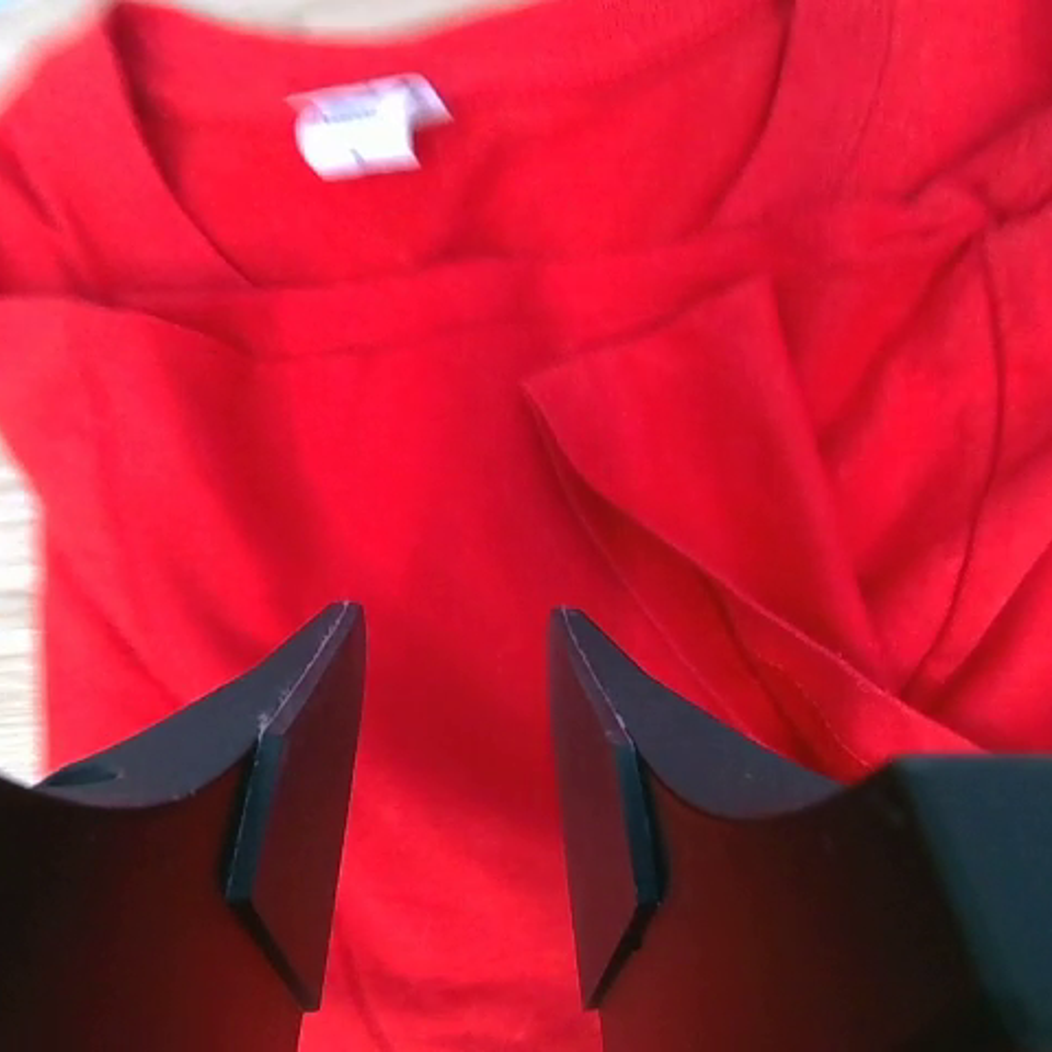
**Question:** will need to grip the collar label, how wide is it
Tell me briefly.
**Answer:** 2.0 cm or so.

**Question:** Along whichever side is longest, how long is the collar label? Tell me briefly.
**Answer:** It's about 3.7 cm long.

